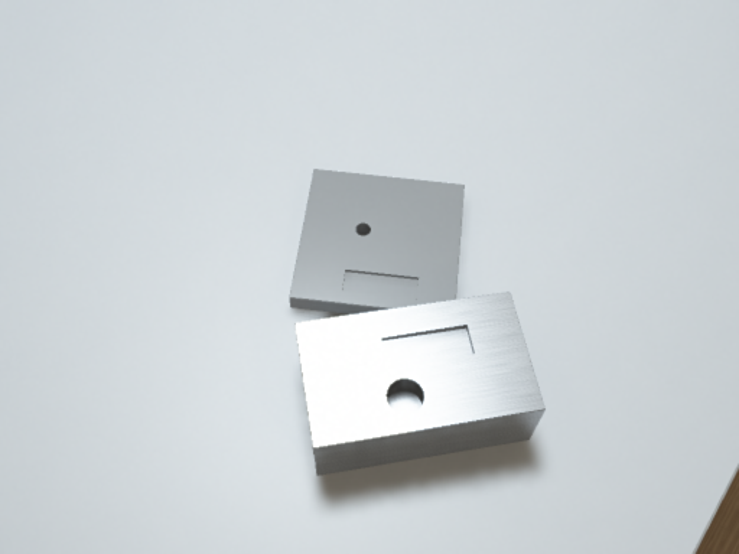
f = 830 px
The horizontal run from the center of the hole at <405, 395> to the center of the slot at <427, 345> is 4 centimeters.
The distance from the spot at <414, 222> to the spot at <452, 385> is 16 centimeters.
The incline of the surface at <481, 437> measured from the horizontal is 90 deg.
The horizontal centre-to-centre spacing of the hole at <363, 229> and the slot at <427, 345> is 12 centimeters.
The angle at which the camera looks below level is 60 deg.
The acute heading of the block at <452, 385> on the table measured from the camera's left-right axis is 10 deg.
